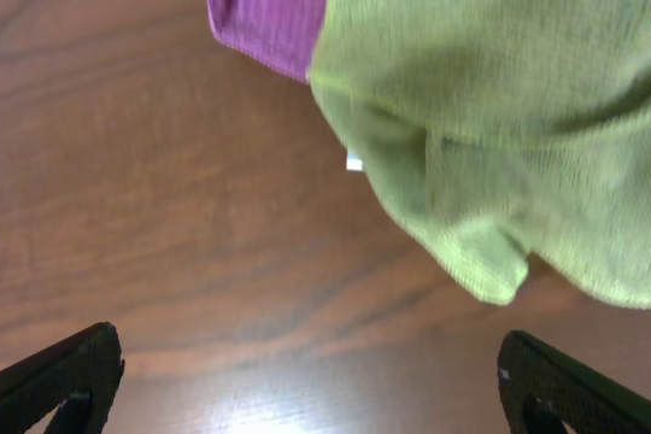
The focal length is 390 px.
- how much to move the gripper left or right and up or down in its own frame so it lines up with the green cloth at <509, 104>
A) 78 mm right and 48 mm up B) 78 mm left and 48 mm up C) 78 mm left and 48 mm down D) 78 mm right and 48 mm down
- A
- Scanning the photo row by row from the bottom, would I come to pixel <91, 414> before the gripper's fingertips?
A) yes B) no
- A
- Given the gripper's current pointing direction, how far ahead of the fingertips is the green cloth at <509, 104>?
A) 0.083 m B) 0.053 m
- A
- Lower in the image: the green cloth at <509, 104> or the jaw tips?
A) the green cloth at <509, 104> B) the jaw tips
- B
